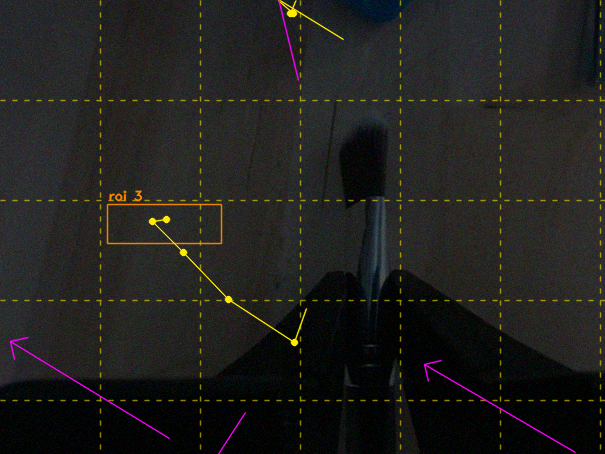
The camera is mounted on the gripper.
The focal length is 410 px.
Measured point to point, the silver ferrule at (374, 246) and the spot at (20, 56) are 12.8 centimetres apart.
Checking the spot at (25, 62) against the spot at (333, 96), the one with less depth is the spot at (333, 96).
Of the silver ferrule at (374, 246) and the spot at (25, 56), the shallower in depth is the silver ferrule at (374, 246).
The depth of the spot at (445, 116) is 10.9 centimetres.
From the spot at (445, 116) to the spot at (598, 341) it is 6.6 centimetres.
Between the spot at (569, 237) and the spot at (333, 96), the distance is 7.2 centimetres.
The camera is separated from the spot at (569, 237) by 9.5 centimetres.
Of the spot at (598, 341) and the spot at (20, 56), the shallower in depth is the spot at (598, 341).
